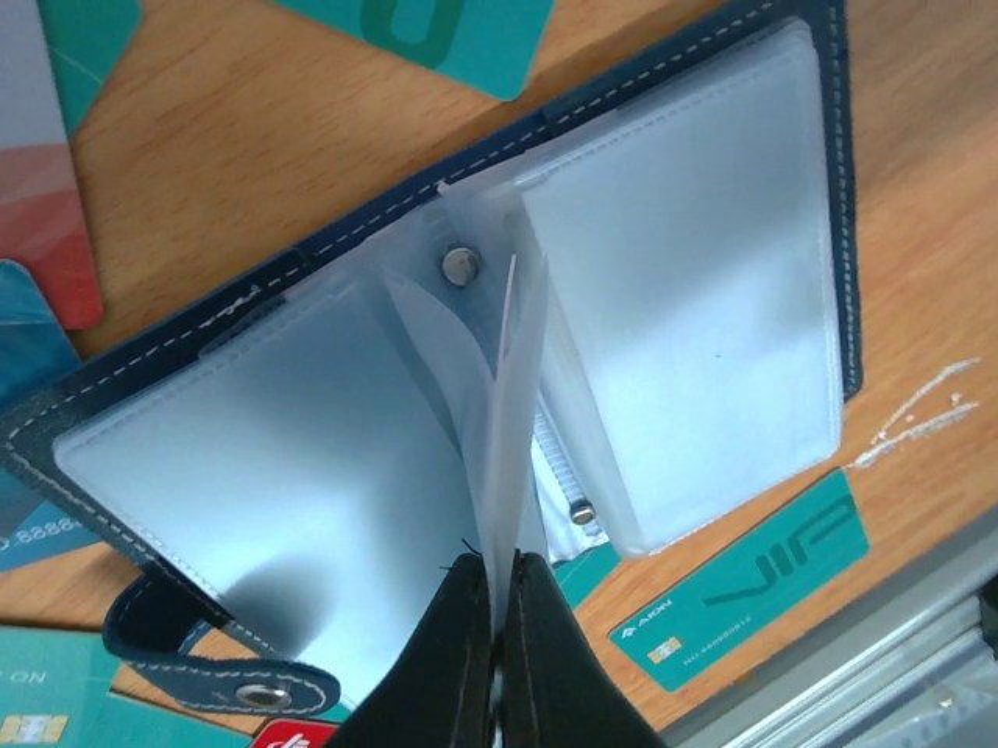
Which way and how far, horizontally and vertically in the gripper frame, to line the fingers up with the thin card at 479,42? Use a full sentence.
The alignment correction needed for the thin card at 479,42 in the end effector's frame is 0.003 meters left and 0.076 meters up.
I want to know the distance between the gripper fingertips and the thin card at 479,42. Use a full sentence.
The thin card at 479,42 sits 0.083 meters from the gripper's fingertips.
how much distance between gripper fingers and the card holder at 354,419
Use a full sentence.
The distance separating the card holder at 354,419 from the fingertips is 0.036 meters.
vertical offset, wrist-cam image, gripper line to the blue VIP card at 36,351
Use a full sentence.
On the wrist cam picture, the blue VIP card at 36,351 is away from where the fingers aim, vertically, by 0.035 meters up.
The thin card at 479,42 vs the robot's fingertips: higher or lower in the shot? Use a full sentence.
In the shot, the thin card at 479,42 appears higher than the robot's fingertips.
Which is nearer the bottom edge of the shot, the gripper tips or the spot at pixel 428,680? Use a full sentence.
The spot at pixel 428,680 is nearer the bottom of the shot than the gripper tips.
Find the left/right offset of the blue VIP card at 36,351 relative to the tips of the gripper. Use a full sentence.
Centering the tool tip on the blue VIP card at 36,351 calls for a sideways translation of 0.070 meters left.
